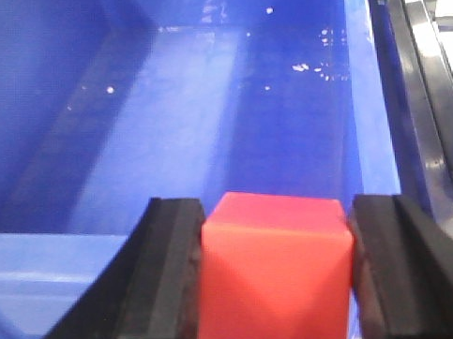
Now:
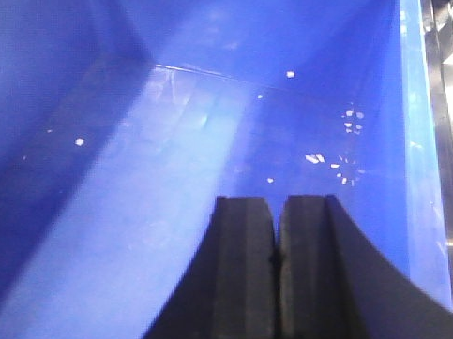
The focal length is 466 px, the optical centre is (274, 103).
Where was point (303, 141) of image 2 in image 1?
[289, 58]
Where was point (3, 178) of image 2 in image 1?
[57, 123]
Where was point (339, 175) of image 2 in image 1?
[322, 75]
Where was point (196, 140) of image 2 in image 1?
[202, 73]
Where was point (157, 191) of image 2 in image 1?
[178, 111]
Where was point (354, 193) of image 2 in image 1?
[334, 84]
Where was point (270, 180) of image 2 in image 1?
[267, 88]
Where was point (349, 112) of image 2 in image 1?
[324, 31]
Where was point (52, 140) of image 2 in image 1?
[88, 93]
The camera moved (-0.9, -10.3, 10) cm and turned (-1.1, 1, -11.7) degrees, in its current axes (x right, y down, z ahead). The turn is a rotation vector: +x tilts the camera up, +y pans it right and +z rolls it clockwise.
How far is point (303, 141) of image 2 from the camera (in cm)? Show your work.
In image 1: (289, 58)
Lens distortion: small
Without the rotation = (289, 58) rotated by (1.1, -1, 11.7) degrees = (291, 52)
Parallax in y = 52 - 141 = -89 px
Pixels from centre = 52 - 103 = -51 px
Depth = (focal length * move down - pixels from centre * move ahead) / parallax = (466 * (-10.3) - (-51) * 10) / (-89) = (-4799.8 - (-510)) / (-89) = -4289.8 / (-89) = 48.2 cm
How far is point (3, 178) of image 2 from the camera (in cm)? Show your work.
In image 1: (57, 123)
Lens distortion: small
Without the rotation = (57, 123) rotated by (1.1, -1, 11.7) degrees = (48, 69)
Parallax in y = 69 - 178 = -109 px
Pixels from centre = 69 - 103 = -34 px
Depth = (focal length * move down - pixels from centre * move ahead) / parallax = (466 * (-10.3) - (-34) * 10) / (-109) = (-4799.8 - (-340)) / (-109) = -4459.8 / (-109) = 40.9 cm
